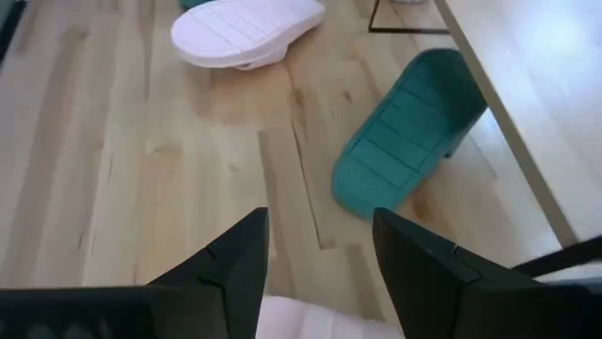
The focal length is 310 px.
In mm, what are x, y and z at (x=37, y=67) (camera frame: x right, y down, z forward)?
(-351, -135, 406)

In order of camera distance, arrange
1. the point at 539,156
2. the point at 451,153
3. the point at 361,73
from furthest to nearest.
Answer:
the point at 361,73, the point at 451,153, the point at 539,156

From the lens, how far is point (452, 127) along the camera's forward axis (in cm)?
32.3

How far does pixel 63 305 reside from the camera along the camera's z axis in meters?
0.035

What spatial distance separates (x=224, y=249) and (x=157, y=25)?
0.501 meters

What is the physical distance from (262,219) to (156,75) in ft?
1.290

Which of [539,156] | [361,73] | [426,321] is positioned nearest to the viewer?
[426,321]

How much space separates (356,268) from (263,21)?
1.060 feet

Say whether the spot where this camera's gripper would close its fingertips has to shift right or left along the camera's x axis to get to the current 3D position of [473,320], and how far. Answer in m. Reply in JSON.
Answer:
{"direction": "right", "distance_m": 0.023}

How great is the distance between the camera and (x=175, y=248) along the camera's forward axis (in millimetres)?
298

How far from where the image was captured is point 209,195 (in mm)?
329

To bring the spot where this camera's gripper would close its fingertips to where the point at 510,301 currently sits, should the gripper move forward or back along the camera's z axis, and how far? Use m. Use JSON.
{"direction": "back", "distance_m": 0.059}

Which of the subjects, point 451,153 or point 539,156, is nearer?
point 539,156

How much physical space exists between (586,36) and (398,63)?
21.9cm

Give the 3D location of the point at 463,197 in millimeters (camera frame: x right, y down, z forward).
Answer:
(188, 34, 349)

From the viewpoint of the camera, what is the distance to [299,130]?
382 mm

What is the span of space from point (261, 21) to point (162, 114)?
17.5 cm

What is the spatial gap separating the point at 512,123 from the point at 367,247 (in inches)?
6.65

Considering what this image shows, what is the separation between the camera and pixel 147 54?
43.2 cm

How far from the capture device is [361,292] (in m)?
0.289

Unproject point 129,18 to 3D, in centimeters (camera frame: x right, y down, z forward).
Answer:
(-26.3, -23.2, 47.1)

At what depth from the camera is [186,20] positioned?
0.373m

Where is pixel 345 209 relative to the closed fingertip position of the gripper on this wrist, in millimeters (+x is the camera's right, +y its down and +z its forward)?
(40, 26, 222)

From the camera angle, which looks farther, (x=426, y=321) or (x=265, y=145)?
(x=265, y=145)

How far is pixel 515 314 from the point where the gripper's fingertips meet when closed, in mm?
65

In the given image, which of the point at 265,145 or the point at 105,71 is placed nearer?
the point at 265,145

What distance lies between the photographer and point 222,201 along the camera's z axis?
12.86 inches
